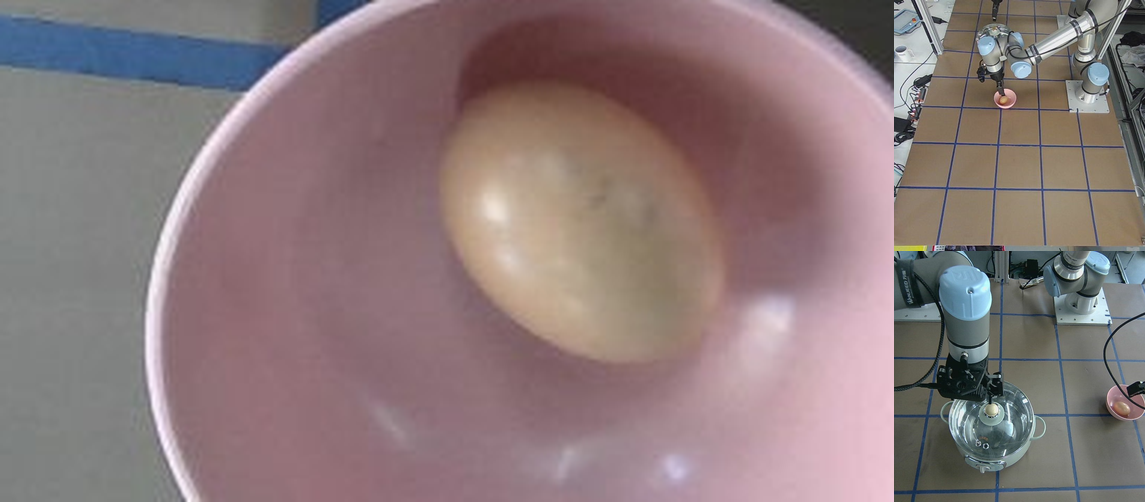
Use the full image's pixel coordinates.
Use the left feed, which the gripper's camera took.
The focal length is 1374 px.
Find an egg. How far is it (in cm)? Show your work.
Pixel: (583, 218)
Edge pixels: (445, 151), (720, 289)
Size in the image = sqrt((720 - 445)**2 + (289 - 151)**2) = 308 px
Physical size ~ 5.6 cm
Distance from the camera = focal length * physical size / size in the image = 1374 * 5.6 / 308 = 25.0 cm
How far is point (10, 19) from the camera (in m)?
0.270
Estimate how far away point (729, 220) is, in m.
0.261
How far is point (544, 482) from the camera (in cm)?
27.2
